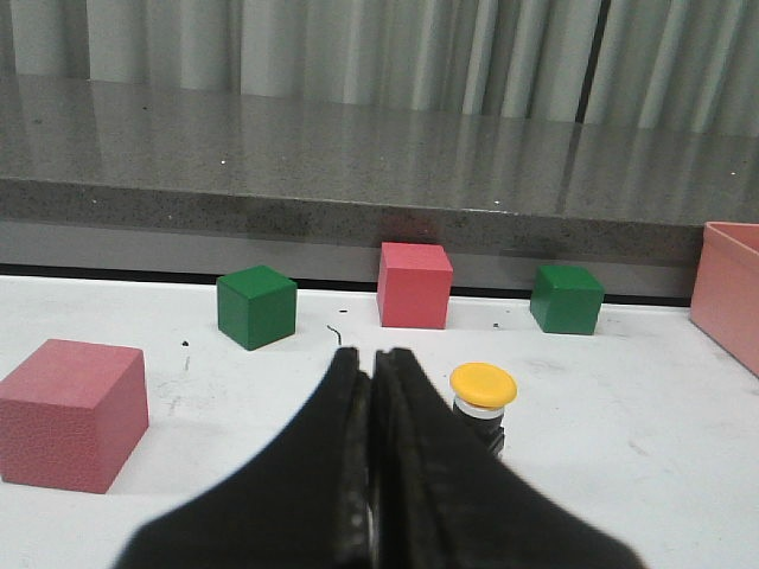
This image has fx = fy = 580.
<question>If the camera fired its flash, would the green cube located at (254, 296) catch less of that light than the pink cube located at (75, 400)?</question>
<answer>yes</answer>
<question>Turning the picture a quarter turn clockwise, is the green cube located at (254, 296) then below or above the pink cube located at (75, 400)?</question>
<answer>below</answer>
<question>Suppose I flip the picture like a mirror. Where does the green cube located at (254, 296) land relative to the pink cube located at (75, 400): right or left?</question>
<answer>left</answer>
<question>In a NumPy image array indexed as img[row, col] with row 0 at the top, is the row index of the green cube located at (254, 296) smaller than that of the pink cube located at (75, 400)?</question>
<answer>yes</answer>
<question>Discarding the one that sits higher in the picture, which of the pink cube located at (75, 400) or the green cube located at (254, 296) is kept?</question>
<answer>the pink cube</answer>
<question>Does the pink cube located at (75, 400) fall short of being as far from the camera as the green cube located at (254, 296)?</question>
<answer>yes</answer>
